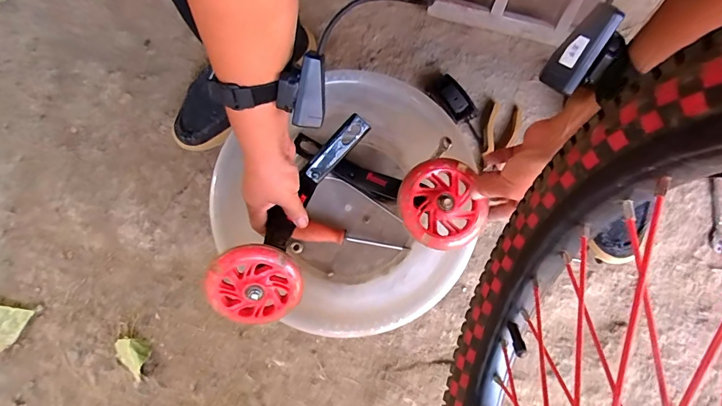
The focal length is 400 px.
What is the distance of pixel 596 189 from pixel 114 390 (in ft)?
2.218

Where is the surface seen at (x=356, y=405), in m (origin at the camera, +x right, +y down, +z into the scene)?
(-0.007, 0.294, 0.580)

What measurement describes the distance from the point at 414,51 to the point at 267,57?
385 mm

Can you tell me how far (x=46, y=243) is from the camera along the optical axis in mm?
633

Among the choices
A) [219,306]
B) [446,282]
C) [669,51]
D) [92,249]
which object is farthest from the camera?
[92,249]

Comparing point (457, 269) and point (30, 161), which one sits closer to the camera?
point (457, 269)

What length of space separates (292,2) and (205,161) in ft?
1.206

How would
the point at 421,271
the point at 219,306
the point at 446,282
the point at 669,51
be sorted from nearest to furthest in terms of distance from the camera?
the point at 669,51 → the point at 219,306 → the point at 446,282 → the point at 421,271

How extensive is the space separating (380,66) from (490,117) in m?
0.202

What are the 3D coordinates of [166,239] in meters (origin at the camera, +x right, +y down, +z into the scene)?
(-0.304, 0.057, 0.623)

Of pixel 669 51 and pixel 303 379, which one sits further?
pixel 303 379

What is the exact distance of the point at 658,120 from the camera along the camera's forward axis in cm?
18.9

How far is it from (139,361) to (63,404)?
0.433 feet

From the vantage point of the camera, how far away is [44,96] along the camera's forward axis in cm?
65.8

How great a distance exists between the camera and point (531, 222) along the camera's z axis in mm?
303

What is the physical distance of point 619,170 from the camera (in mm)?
221

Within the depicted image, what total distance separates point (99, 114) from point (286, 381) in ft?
1.738

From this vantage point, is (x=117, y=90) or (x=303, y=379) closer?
(x=303, y=379)

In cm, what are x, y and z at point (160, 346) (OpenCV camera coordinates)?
(-29.9, 21.4, 59.4)

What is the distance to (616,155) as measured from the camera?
8.77 inches

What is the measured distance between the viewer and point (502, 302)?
1.111 ft

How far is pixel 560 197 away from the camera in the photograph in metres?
0.273

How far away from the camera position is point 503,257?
1.106ft
